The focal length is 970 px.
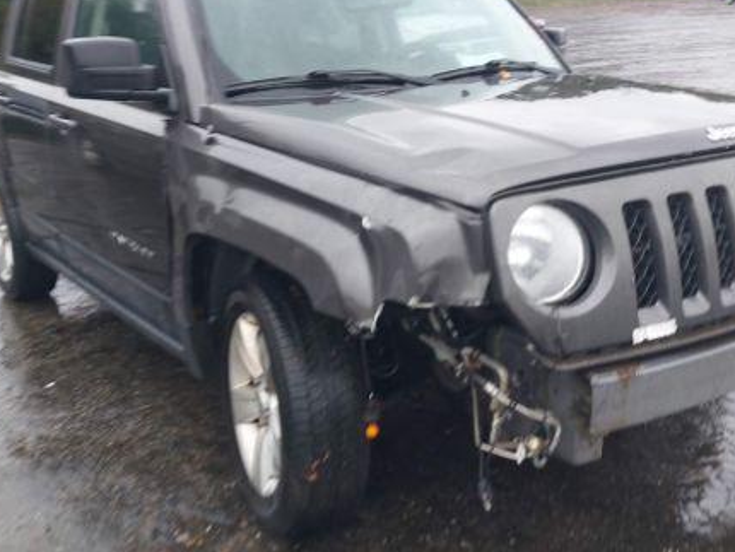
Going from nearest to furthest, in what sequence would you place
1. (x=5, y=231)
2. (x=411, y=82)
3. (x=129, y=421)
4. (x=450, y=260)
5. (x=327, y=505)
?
(x=450, y=260) → (x=327, y=505) → (x=411, y=82) → (x=129, y=421) → (x=5, y=231)

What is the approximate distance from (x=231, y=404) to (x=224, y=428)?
0.68 metres

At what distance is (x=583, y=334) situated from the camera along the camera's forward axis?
98.8 inches

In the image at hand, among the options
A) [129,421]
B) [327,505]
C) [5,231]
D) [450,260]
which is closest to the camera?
[450,260]

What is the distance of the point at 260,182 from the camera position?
3070 mm

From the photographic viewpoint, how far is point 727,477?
138 inches

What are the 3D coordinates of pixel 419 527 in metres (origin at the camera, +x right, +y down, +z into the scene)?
(0.18, 0.85, 3.30)

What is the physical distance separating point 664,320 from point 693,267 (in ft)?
0.71

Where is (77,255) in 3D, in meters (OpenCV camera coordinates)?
(-1.42, -0.10, 4.77)

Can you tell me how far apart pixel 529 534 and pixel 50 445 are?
2.08m

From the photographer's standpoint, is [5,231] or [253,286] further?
[5,231]

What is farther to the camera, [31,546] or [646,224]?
[31,546]

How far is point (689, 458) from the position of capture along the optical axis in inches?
144

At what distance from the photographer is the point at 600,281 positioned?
2.54 m

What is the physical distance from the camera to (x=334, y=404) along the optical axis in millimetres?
2931

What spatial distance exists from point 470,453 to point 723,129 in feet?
5.16

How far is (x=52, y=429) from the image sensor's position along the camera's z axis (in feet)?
14.0

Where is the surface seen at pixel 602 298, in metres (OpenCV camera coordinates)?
(0.61, 0.06, 2.52)

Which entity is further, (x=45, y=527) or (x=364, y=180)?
(x=45, y=527)

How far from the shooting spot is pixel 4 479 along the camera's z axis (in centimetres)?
385

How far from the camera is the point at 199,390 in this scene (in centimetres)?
459

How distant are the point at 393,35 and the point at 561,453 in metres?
2.03

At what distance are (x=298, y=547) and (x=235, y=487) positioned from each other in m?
0.54
